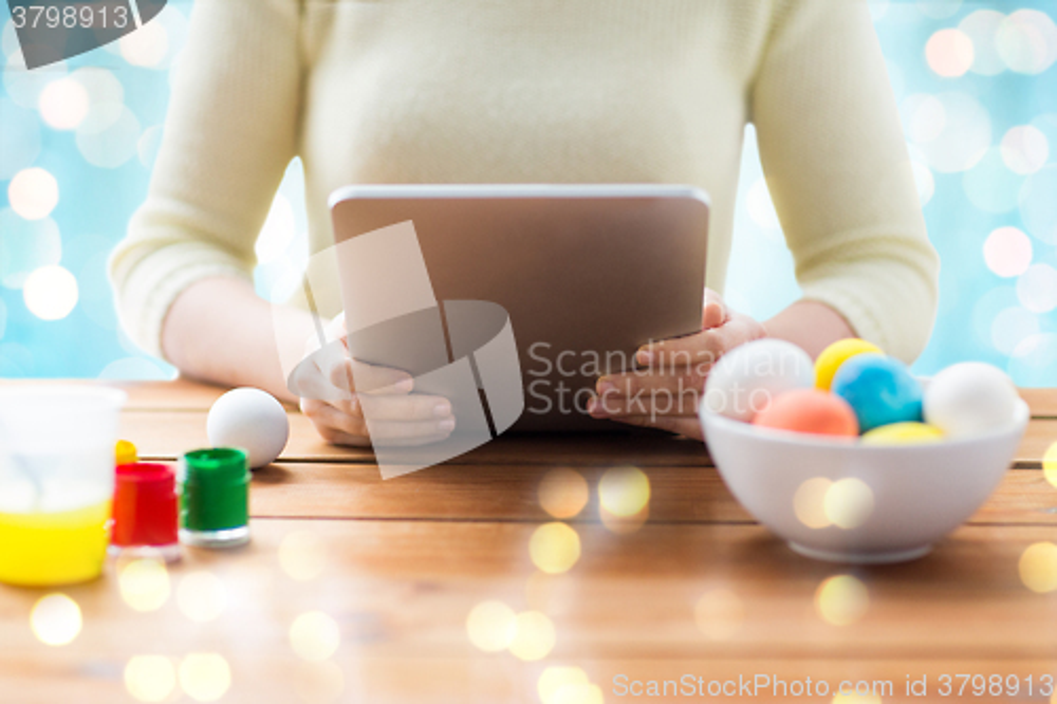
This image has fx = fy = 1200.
Query: I'd like to know the width of the paint jar at column 214, row 497. Tell me briefly.
Result: Around 0.033 meters, I'd say.
Query: From end to end, how long is the easter egg at column 755, row 377? Tell me briefly.
Result: 0.057 meters end to end.
Query: How wide is the red paint jar at column 144, row 512 where the fingers would close on it? Tell me briefly.
Result: The red paint jar at column 144, row 512: about 0.031 meters.
Query: Judging from the image, how far is the paint jar at column 214, row 497 from the red paint jar at column 144, row 512? Tell me briefly.
Result: roughly 0.034 meters
